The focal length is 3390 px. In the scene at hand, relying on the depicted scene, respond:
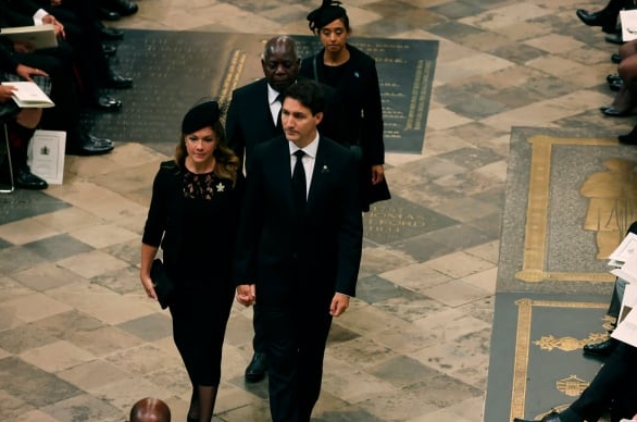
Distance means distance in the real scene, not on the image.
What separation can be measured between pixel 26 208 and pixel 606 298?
5.24 m

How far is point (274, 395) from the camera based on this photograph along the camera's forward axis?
18.8 meters

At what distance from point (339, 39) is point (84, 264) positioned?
12.5ft

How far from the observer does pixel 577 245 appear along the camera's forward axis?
24.6 m

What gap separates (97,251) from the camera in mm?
24758

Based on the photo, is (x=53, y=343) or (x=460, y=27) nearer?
(x=53, y=343)

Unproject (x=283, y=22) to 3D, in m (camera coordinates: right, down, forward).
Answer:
(-0.34, -1.82, 32.79)

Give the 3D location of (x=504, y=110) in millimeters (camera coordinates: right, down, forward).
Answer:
(1605, -866, 29199)

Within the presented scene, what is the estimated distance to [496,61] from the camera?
3117cm

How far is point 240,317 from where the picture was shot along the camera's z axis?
23.0 meters

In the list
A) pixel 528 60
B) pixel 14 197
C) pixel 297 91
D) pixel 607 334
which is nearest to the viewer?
pixel 297 91

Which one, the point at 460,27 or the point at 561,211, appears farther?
the point at 460,27

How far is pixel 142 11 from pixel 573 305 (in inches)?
448

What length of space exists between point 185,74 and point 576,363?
9718mm

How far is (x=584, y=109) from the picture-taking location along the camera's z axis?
95.6ft

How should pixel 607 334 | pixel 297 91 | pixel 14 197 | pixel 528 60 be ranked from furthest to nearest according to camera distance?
pixel 528 60, pixel 14 197, pixel 607 334, pixel 297 91

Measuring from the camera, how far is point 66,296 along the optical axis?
23.5 metres

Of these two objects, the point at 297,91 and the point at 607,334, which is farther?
the point at 607,334

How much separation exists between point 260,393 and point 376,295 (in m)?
2.55

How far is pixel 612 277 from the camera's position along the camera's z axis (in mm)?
23585

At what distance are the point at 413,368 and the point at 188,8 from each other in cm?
1248

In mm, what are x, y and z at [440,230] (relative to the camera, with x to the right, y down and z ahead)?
(915, 142, 25379)

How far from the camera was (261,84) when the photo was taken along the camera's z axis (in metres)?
20.3
